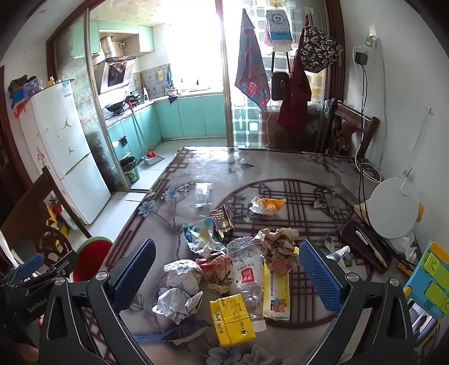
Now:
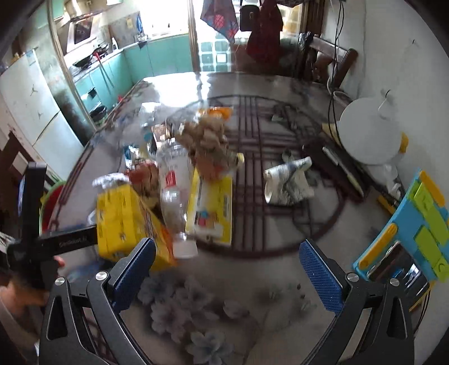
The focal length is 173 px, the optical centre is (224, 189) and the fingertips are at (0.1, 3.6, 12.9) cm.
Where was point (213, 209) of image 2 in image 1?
[282, 297]
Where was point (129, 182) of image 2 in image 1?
[200, 270]
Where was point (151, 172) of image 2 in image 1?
[226, 265]
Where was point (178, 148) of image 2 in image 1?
[251, 247]
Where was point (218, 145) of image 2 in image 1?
[292, 252]
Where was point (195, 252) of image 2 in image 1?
[264, 327]
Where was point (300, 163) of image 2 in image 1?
[342, 252]
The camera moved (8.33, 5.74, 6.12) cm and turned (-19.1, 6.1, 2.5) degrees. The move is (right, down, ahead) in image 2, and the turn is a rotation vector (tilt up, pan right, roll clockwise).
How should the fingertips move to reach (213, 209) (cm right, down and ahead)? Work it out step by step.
Same point in image 1: (282, 297)
Lens distortion: too large to triangulate
Depth ≈ 20.8 cm
Right of the camera = (x − centre x) × depth / focal length = (213 − 224) × 20.8 / 173 = -1.3 cm
Down from the camera = (y − centre y) × depth / focal length = (209 − 189) × 20.8 / 173 = 2.4 cm
From the fingertips = (right, down, depth) − fingertips = (-1.3, 2.4, 20.8) − (0.1, 3.6, 12.9) = (-1.4, -1.2, 7.9) cm
Between the fingers? no
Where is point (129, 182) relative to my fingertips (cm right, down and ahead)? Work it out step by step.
Same point in image 1: (200, 270)
Lens distortion: too large to triangulate
Depth ≈ 24.1 cm
Right of the camera ≈ -14.9 cm
Down from the camera ≈ -1.1 cm
From the fingertips = (right, down, depth) − fingertips = (-14.9, -1.1, 24.1) − (0.1, 3.6, 12.9) = (-15.0, -4.7, 11.2) cm
Between the fingers? no
